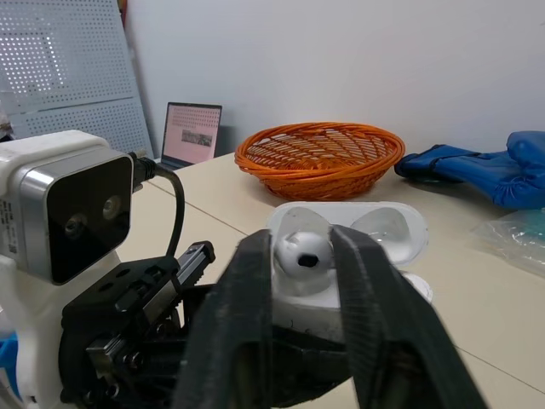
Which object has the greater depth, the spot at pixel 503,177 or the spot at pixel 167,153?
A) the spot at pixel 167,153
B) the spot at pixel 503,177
A
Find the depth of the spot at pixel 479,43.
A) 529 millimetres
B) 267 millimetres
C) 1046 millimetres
A
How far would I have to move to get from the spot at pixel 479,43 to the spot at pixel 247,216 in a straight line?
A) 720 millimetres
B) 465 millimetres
B
